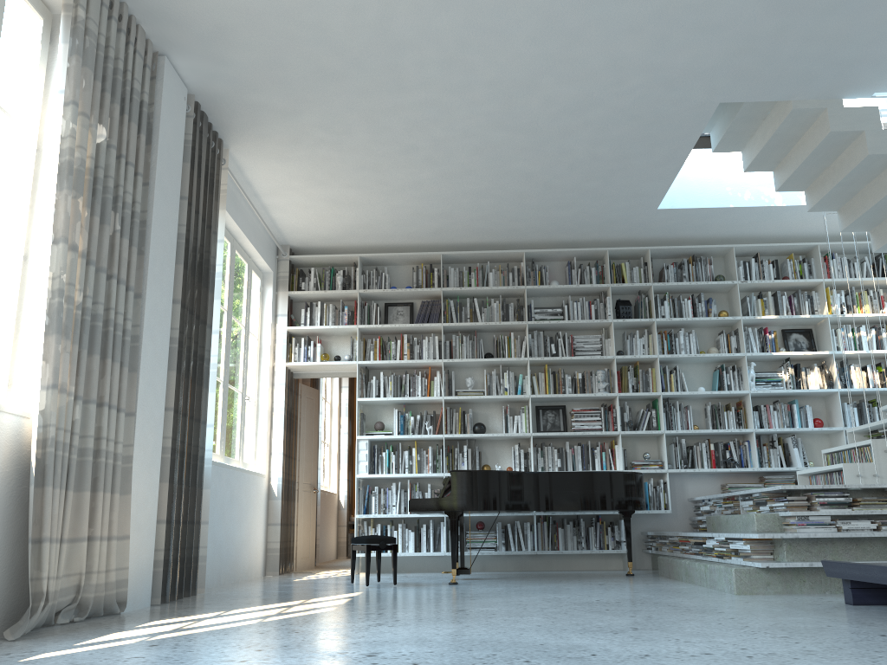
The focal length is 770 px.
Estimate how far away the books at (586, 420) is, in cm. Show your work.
Opposite edges: (571, 421), (601, 419)
Actual size ≈ 29.2 cm
Apparent size = √((601 − 571)² + (421 − 419)²) = 30 px
Distance from the camera = focal length × actual size / apparent size = 770 × 29.2 / 30 = 749.5 cm
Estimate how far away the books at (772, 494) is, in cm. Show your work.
Opposite edges: (752, 497), (787, 494)
Actual size ≈ 26.5 cm
Apparent size = √((787 − 752)² + (497 − 494)²) = 35 px
Distance from the camera = focal length × actual size / apparent size = 770 × 26.5 / 35 = 583.0 cm
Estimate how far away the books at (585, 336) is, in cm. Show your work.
Opposite edges: (574, 337), (600, 335)
Actual size ≈ 26.8 cm
Apparent size = √((600 − 574)² + (337 − 335)²) = 26 px
Distance from the camera = focal length × actual size / apparent size = 770 × 26.8 / 26 = 793.7 cm
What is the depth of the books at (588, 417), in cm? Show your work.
Opposite edges: (571, 417), (601, 417)
Actual size ≈ 29.1 cm
Apparent size = 601 − 571 = 30 px
Distance from the camera = focal length × actual size / apparent size = 770 × 29.1 / 30 = 746.9 cm
